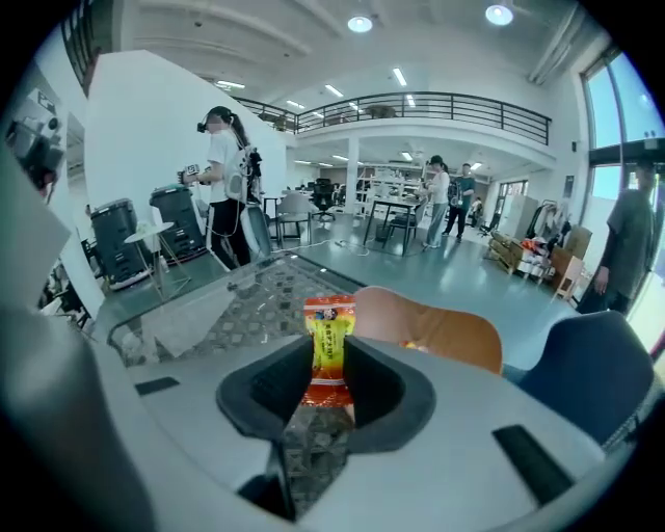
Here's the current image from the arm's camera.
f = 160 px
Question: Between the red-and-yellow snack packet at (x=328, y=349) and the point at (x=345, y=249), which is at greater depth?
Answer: The point at (x=345, y=249).

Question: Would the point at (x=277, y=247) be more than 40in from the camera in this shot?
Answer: Yes.

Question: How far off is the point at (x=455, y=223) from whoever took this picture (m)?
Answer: 3.113m.

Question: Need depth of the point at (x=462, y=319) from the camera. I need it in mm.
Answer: 205mm.

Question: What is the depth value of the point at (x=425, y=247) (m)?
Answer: 2.496m.

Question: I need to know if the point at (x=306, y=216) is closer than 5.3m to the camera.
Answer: Yes.

